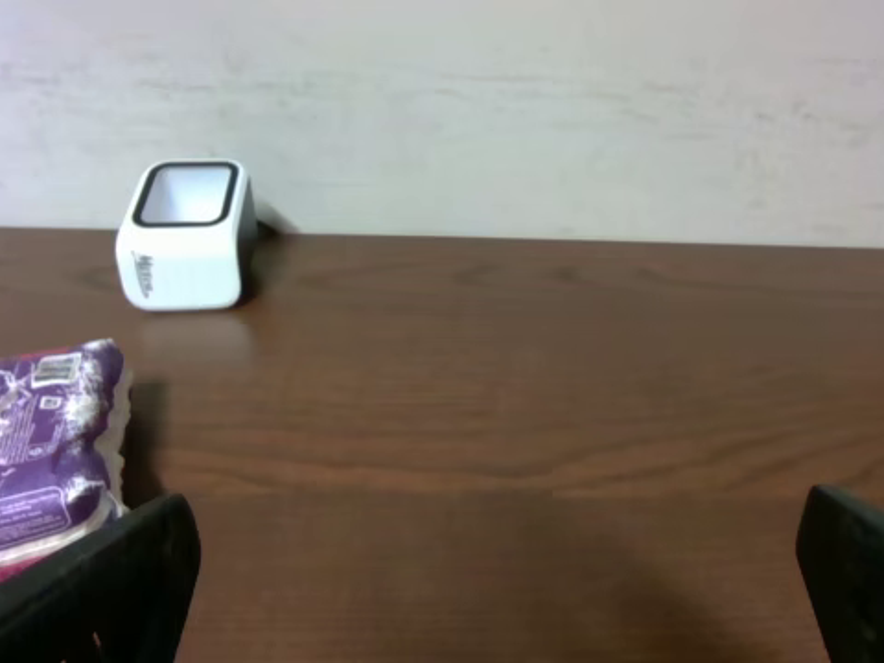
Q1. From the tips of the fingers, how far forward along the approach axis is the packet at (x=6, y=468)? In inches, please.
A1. 5 inches

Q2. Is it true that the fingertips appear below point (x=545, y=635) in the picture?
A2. No

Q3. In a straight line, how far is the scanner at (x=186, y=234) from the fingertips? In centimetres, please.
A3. 43 centimetres

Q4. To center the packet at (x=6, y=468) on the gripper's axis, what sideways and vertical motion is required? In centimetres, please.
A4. Left 20 centimetres, down 8 centimetres

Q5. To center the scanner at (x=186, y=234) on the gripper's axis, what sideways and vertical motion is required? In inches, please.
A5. Left 9 inches, down 2 inches

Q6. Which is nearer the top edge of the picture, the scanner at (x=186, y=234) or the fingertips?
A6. The scanner at (x=186, y=234)

